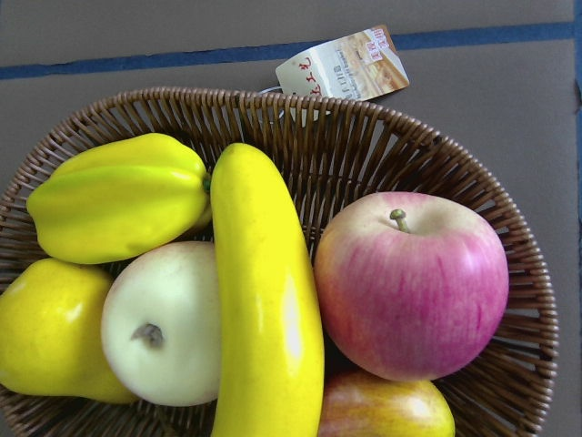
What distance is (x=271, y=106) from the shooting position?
0.226 metres

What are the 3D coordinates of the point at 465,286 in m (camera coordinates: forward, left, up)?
(0.154, -0.063, -0.025)

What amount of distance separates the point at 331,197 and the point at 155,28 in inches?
6.80

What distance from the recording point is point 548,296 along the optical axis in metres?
0.187

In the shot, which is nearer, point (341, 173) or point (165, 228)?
point (165, 228)

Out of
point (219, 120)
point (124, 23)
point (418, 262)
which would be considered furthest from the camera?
point (124, 23)

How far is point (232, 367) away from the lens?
16.1 centimetres

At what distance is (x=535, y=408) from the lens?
0.609ft

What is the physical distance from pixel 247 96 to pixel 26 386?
186 millimetres

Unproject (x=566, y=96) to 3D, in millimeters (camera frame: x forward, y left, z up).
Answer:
(232, -152, 67)

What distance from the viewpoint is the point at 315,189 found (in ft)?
0.824

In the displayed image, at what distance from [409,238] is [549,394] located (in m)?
0.098

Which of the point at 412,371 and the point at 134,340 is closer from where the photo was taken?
the point at 412,371

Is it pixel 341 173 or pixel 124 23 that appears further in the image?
pixel 124 23

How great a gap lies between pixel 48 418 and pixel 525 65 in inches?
13.55

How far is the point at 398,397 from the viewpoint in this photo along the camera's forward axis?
0.186 m

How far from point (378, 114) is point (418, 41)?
7.7cm

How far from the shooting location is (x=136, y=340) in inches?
7.43

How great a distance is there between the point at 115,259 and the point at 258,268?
92 millimetres

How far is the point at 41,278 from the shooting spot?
0.217 metres

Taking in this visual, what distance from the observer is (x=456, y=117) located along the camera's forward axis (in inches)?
9.60

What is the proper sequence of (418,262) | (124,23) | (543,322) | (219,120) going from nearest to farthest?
(418,262)
(543,322)
(219,120)
(124,23)

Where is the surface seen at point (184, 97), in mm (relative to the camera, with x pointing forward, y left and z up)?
(230, 59, 65)
